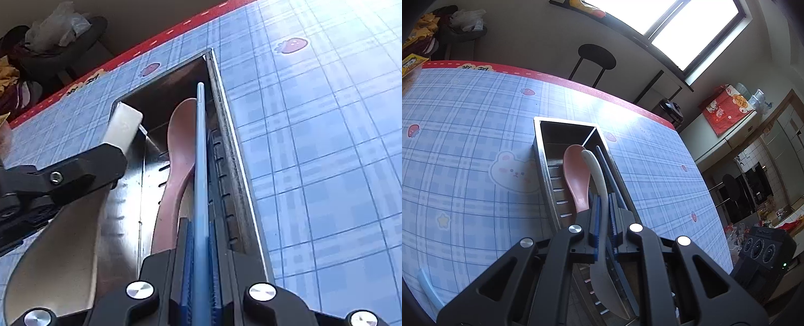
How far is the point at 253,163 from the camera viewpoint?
20.8 cm

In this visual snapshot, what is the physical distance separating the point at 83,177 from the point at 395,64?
207mm

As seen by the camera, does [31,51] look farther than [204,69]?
Yes

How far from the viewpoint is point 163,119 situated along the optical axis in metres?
0.279

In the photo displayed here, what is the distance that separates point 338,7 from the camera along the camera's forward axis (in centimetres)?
27.1

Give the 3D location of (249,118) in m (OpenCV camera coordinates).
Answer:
(0.035, -0.032, 0.237)

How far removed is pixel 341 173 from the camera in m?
0.169

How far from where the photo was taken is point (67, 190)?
0.428 feet

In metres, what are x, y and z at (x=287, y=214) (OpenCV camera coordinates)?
(0.046, 0.028, 0.172)

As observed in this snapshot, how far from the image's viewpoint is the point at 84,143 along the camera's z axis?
34.8 cm

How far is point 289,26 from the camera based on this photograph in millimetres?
290

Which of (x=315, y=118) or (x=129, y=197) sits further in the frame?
(x=129, y=197)

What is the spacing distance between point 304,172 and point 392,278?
81mm

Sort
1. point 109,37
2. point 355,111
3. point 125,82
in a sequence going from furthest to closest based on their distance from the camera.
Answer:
point 109,37 > point 125,82 > point 355,111

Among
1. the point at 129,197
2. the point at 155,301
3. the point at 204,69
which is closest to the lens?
the point at 155,301

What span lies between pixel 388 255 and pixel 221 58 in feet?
0.804

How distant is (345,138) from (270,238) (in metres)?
0.074

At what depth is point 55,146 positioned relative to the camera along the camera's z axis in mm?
387

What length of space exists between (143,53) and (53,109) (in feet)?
0.585

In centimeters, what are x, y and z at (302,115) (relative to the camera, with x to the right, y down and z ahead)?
(6.8, -3.1, 21.2)

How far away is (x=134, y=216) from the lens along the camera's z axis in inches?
8.73

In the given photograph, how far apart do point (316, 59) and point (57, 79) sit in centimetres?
97.8
